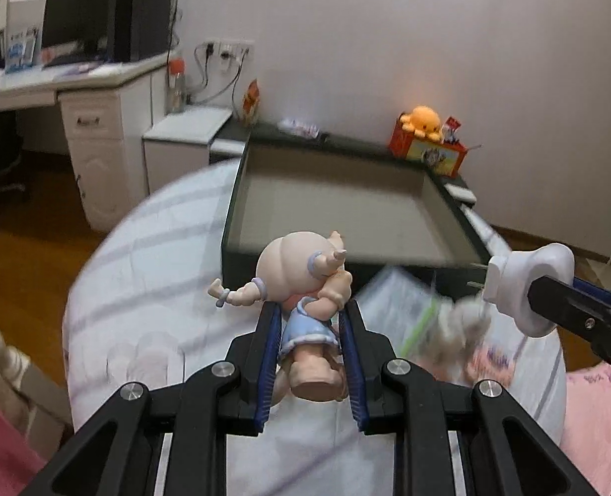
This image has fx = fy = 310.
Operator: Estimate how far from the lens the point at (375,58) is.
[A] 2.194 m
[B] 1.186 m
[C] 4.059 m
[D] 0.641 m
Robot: [B]
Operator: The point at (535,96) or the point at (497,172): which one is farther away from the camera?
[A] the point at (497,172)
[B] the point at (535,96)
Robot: [A]
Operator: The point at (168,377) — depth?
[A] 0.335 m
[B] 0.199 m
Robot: [B]
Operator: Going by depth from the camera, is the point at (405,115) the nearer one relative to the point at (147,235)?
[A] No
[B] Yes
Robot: [A]
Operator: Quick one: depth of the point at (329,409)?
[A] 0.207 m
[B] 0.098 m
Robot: [A]
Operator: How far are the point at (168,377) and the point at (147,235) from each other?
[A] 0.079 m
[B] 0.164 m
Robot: [B]
